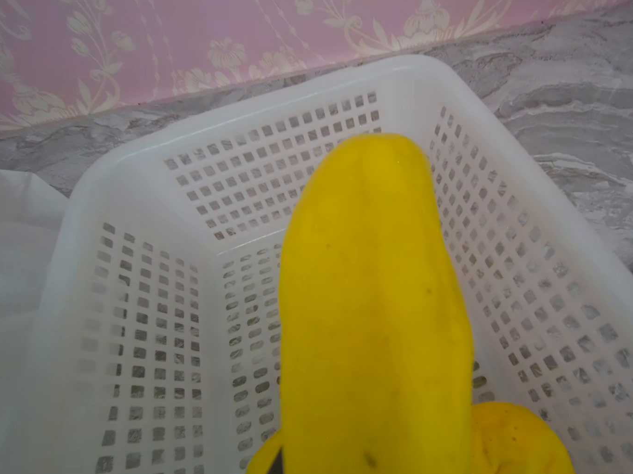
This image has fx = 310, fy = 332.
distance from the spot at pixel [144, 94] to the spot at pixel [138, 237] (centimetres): 34.4
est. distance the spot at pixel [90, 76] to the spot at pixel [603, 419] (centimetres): 62.6
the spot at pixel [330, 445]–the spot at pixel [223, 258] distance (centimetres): 25.3
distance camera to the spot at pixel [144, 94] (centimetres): 49.7
